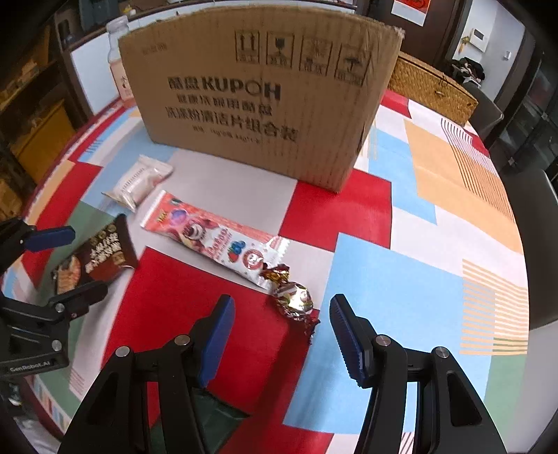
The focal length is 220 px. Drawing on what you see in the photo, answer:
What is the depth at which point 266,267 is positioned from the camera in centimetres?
15.2

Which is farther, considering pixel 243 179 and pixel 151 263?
pixel 243 179

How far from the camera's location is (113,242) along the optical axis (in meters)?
0.142

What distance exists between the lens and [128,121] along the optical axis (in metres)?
0.246

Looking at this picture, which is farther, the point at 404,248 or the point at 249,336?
the point at 404,248

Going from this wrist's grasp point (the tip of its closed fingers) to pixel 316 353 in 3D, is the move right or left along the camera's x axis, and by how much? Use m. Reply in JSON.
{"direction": "right", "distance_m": 0.022}

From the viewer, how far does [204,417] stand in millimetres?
98

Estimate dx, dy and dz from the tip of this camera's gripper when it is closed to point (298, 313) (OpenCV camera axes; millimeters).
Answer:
(9, 9, 2)

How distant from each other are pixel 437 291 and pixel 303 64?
20.8 cm

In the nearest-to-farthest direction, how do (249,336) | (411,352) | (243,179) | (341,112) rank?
(411,352) → (341,112) → (249,336) → (243,179)

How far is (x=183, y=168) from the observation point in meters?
0.197

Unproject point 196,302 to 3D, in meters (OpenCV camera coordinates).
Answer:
(-0.062, 0.045, 0.143)

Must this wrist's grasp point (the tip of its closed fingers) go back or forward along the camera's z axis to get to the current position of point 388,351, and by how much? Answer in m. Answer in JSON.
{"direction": "back", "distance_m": 0.061}

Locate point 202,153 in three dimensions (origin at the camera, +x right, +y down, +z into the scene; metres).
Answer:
(-0.086, -0.093, 0.206)

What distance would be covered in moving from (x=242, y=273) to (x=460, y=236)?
0.784 feet

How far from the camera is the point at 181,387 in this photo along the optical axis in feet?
0.167

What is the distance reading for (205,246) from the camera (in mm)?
151

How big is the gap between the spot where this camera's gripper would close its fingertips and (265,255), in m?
0.038

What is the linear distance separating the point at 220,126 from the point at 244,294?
0.140 m

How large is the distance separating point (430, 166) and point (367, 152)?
10.5 cm

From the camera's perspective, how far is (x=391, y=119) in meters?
0.275

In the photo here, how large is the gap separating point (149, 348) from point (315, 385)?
0.403 ft

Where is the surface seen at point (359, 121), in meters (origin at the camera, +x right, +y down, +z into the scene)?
(0.049, -0.076, 0.116)

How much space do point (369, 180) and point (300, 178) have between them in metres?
0.076

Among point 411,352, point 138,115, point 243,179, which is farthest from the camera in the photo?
point 138,115

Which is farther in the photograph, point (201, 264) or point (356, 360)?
point (201, 264)

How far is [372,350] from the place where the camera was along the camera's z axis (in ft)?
0.235
